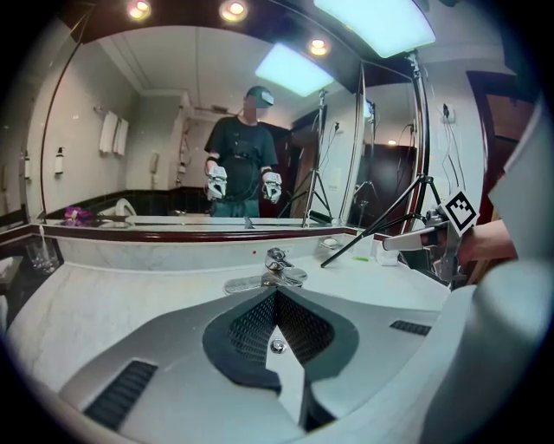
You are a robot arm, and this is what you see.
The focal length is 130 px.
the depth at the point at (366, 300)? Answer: 321mm.
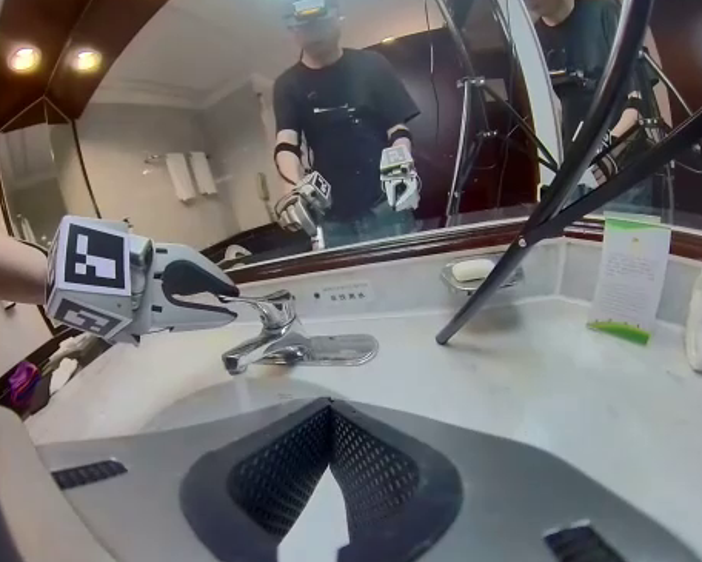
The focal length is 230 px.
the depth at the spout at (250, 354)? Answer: 254mm.
